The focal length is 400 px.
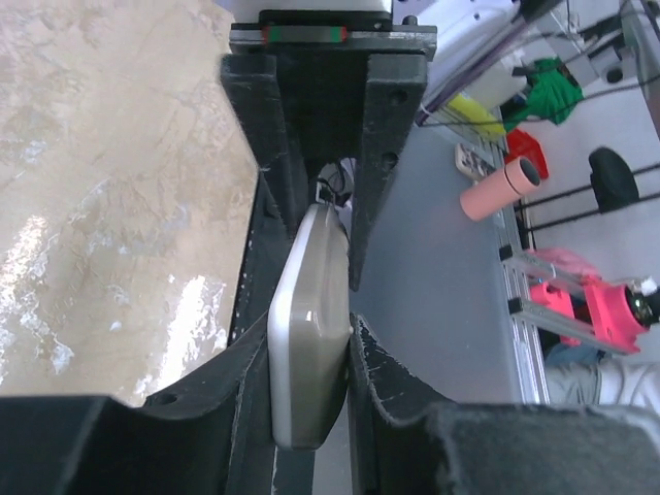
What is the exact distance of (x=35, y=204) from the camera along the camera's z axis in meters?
0.370

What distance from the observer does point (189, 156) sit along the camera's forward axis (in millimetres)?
487

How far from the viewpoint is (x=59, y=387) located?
328 mm

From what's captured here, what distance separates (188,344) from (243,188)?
0.210m

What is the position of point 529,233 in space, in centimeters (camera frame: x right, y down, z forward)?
(118.5, -10.6, 245.8)

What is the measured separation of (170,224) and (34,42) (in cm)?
24.3

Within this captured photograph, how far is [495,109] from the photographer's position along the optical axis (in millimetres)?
1032

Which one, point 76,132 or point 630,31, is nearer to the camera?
point 76,132

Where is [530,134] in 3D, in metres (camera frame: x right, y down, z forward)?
(1.294, -0.775, 2.662)

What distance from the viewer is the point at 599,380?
893 millimetres

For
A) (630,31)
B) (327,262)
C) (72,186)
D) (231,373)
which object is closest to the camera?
(231,373)

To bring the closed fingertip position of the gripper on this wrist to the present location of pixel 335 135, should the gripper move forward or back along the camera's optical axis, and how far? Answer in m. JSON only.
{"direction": "forward", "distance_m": 0.059}

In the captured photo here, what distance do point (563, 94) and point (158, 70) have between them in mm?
1182

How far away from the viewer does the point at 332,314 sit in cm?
11.7

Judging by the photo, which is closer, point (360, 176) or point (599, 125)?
point (360, 176)

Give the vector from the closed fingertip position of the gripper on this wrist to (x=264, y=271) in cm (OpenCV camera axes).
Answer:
(-7.7, 0.1, 33.0)

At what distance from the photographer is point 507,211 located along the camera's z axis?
878 mm

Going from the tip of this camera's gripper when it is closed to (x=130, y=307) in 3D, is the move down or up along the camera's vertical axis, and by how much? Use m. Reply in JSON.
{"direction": "down", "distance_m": 0.030}

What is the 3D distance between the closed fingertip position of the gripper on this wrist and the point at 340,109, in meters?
0.096

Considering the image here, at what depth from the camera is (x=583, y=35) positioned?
2.225 ft

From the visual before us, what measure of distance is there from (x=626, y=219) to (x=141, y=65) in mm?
2385

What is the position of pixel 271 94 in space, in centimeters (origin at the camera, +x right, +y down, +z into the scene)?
(-2.5, -6.0, 15.3)

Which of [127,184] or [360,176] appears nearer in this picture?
[360,176]

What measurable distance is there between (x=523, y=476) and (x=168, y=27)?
2.156 ft

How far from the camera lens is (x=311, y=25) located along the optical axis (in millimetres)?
149

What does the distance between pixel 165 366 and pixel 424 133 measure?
65.1 cm

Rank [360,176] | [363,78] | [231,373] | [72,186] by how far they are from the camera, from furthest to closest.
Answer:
[72,186]
[360,176]
[363,78]
[231,373]
